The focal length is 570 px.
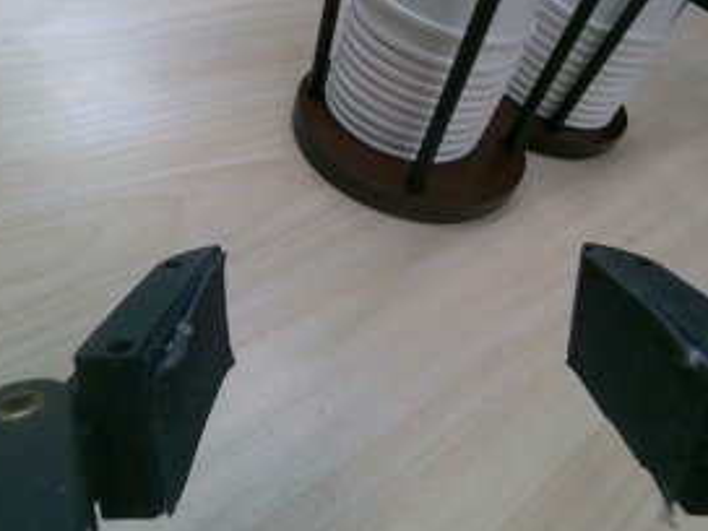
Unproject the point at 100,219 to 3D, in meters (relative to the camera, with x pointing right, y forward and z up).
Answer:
(-0.084, 0.184, 0.015)

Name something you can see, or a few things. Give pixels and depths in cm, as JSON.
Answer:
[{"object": "holder", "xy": [417, 180], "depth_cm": 21.5}]

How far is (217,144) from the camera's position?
0.731ft

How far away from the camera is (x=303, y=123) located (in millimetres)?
230

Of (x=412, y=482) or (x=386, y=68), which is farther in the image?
(x=386, y=68)

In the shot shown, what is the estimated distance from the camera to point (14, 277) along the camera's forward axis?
163 mm

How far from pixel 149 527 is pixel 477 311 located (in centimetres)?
12.5

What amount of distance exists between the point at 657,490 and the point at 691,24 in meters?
0.481

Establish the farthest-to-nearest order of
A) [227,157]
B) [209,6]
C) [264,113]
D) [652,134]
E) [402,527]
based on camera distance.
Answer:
[652,134], [209,6], [264,113], [227,157], [402,527]

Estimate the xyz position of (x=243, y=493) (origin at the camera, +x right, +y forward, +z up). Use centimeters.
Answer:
(-2.8, 14.3, -5.7)

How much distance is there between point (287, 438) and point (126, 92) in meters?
0.159

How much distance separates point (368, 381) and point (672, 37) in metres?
0.445

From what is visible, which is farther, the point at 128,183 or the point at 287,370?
the point at 128,183

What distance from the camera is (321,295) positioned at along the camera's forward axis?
7.45 inches

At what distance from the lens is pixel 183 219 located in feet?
0.636

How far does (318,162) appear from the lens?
8.89 inches

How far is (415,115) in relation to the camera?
0.709 feet

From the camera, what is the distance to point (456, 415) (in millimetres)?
174
